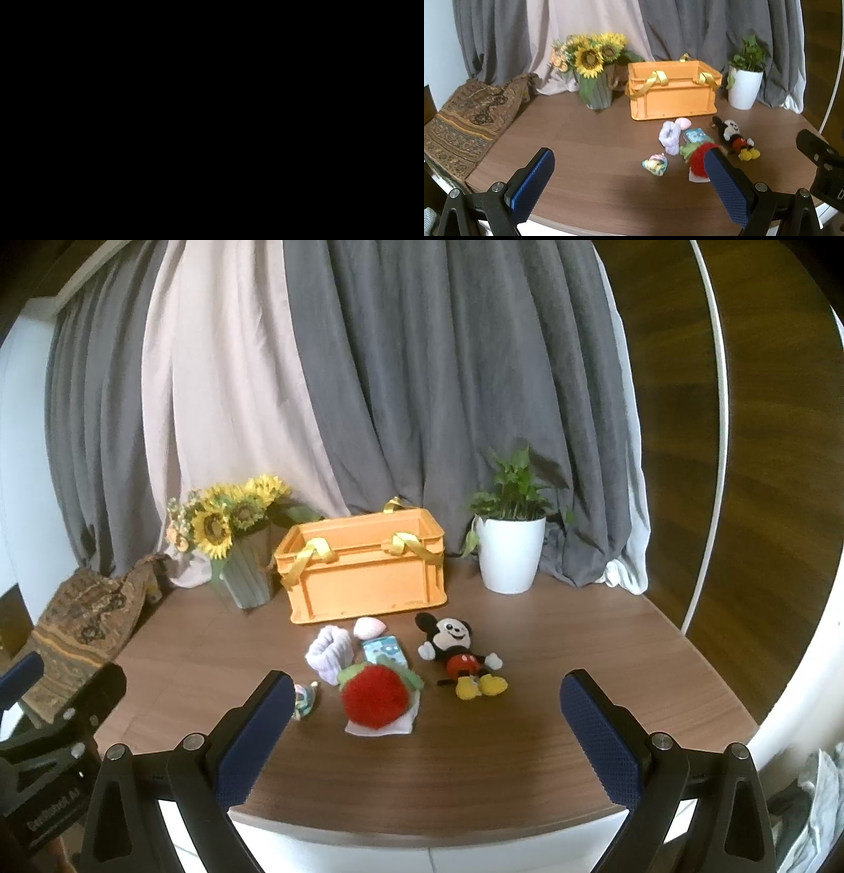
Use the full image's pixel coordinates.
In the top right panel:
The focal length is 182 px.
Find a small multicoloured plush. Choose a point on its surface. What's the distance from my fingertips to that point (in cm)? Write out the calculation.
Where the fingertips would meet: at (629, 144), depth: about 13.1 cm
Small multicoloured plush: at (655, 163), depth: about 36.2 cm
Ahead = object depth - fingertip depth = 36.2 - 13.1 = 23.1 cm
Right of the fingertips: about 5.4 cm
Down from the fingertips: about 10.5 cm
Straight-line distance = sqrt(ahead^2 + right^2 + down^2) = sqrt(23.1^2 + 5.4^2 + 10.5^2) = 25.9 cm
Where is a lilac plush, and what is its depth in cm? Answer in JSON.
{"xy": [669, 137], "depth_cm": 41.6}
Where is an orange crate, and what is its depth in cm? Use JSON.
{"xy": [672, 90], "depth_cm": 53.0}
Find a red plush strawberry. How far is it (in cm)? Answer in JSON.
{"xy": [697, 159], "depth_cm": 34.1}
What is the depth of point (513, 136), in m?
0.51
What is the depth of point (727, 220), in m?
0.24
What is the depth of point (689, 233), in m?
0.23
